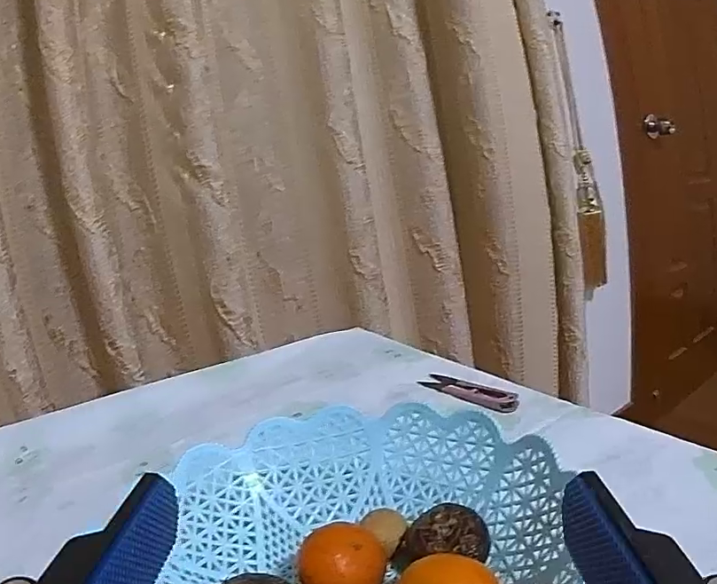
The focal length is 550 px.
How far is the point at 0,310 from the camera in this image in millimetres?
552

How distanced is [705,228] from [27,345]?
6.375ft

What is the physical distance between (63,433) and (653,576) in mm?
495

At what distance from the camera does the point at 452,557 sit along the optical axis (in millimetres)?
191

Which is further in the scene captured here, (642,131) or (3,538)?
(642,131)

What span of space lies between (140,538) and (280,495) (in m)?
0.20

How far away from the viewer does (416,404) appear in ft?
0.95

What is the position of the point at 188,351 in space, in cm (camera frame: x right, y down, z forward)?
(-25.2, 8.5, 77.9)

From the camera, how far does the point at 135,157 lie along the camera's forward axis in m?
0.72

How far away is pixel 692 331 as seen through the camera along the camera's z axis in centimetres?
163.7

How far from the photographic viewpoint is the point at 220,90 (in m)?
0.77

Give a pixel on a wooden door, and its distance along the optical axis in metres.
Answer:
(661, 106), 1.411 metres

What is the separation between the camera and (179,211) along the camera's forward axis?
2.343ft

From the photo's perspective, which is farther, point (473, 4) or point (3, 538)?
point (473, 4)

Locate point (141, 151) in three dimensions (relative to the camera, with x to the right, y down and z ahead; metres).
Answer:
(-0.307, -0.203, 0.715)

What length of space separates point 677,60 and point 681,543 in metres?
1.77

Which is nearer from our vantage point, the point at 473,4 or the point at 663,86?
the point at 473,4

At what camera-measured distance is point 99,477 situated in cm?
37.1
